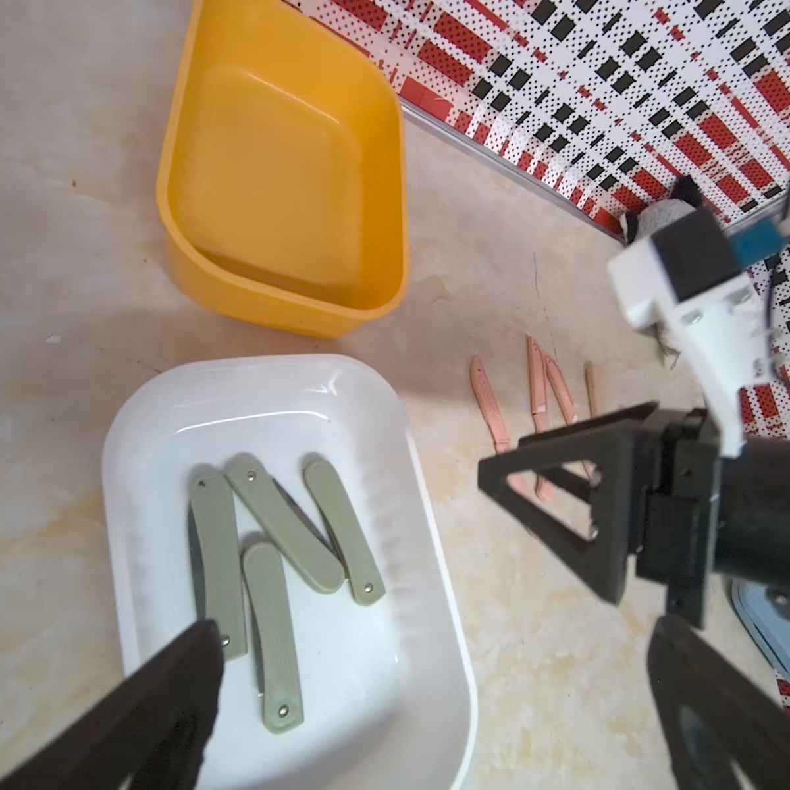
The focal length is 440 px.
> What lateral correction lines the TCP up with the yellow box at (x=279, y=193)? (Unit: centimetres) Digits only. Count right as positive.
-12.6
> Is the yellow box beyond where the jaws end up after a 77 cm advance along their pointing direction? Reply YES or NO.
NO
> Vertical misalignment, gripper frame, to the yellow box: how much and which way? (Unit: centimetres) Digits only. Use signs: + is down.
-5.9
